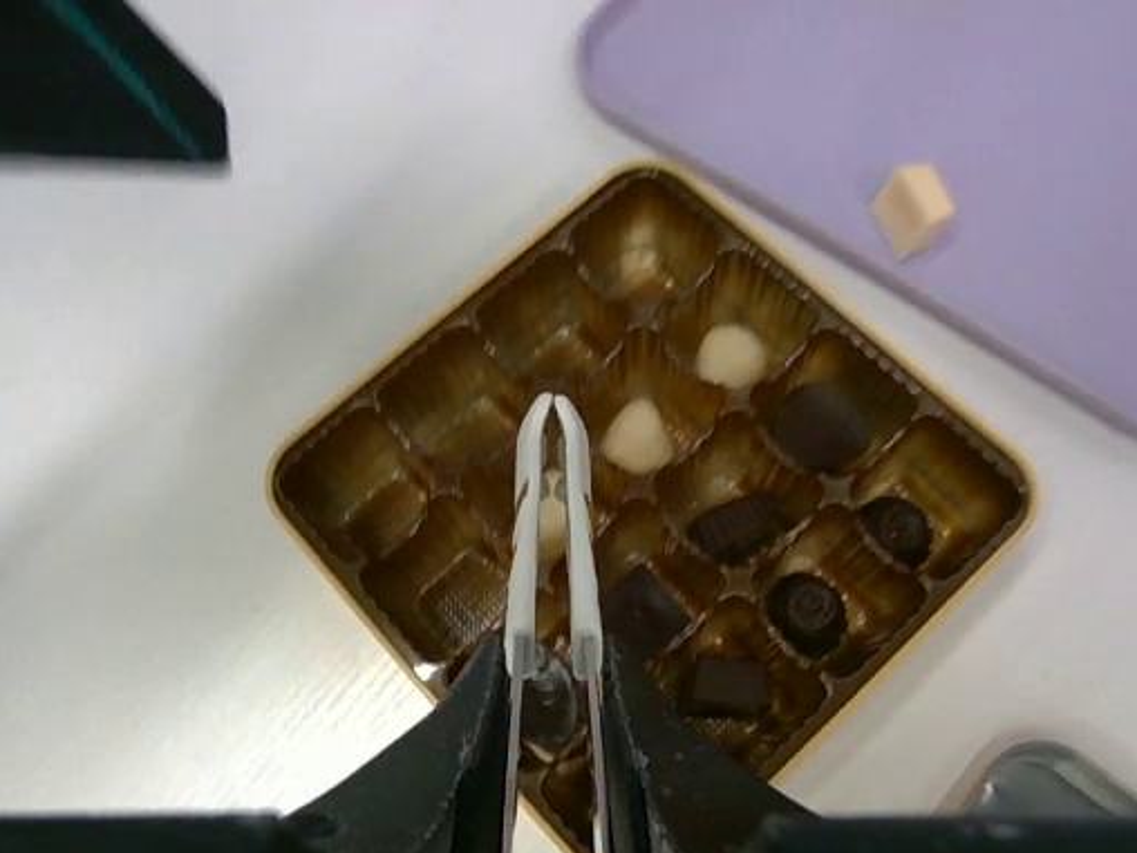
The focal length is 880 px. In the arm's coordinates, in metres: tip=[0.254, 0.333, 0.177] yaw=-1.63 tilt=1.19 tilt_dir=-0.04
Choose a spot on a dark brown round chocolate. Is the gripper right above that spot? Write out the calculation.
Dark brown round chocolate: pixel (896, 525)
Spot straight below the gripper: (585, 737)
Offset right in the image ≈ 0.101 m
Offset up in the image ≈ 0.064 m
Image right, in the arm's axes = (cos(yaw), sin(yaw)) = (cos(-1.63), sin(-1.63)) = (-0.059, -0.998)
Image up, in the arm's axes = (-sin(yaw), cos(yaw)) = (0.998, -0.059)
Move = offset right × image right + offset up × image up = 0.101 × (-0.059, -0.998) + 0.064 × (0.998, -0.059) = (0.058, -0.105) m
New position = tip + move = (0.254, 0.333) + (0.058, -0.105) = (0.312, 0.228) m
Length of the move = √(0.058² + (-0.105)²) = 0.120 m
Lined up (within 0.02 m)? 0.120 ≥ 0.02, so no
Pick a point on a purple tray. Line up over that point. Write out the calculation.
Purple tray: pixel (1104, 135)
Spot straight below the gripper: (585, 737)
Offset right in the image ≈ 0.216 m
Offset up in the image ≈ 0.239 m
Image right, in the arm's axes = (cos(yaw), sin(yaw)) = (cos(-1.63), sin(-1.63)) = (-0.059, -0.998)
Image up, in the arm's axes = (-sin(yaw), cos(yaw)) = (0.998, -0.059)
Move = offset right × image right + offset up × image up = 0.216 × (-0.059, -0.998) + 0.239 × (0.998, -0.059) = (0.226, -0.230) m
New position = tip + move = (0.254, 0.333) + (0.226, -0.230) = (0.480, 0.103) m
Length of the move = √(0.226² + (-0.230)²) = 0.322 m
Lined up already (within 0.02 m)? 0.322 ≥ 0.02, so no
